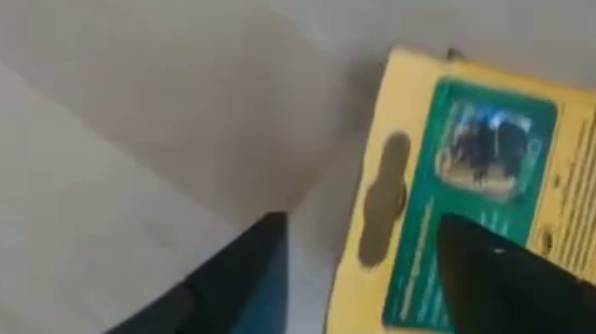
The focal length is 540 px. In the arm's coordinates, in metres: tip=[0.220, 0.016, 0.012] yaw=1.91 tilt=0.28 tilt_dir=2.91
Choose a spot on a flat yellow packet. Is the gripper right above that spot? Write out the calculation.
Flat yellow packet: pixel (555, 223)
Spot straight below the gripper: (361, 223)
Gap right in the image ≈ 0.048 m
Gap up in the image ≈ -0.003 m
Image right, in the arm's axes = (cos(yaw), sin(yaw)) = (cos(1.91), sin(1.91)) = (-0.333, 0.943)
Image up, in the arm's axes = (-sin(yaw), cos(yaw)) = (-0.943, -0.333)
Move = gap right × image right + gap up × image up = 0.048 × (-0.333, 0.943) + (-0.003) × (-0.943, -0.333) = (-0.013, 0.046) m
Target = tip + move = (0.220, 0.016) + (-0.013, 0.046) = (0.207, 0.062) m
Length of the move = √((-0.013)² + 0.046²) = 0.048 m
Lined up (within 0.02 m)? 0.048 ≥ 0.02, so no
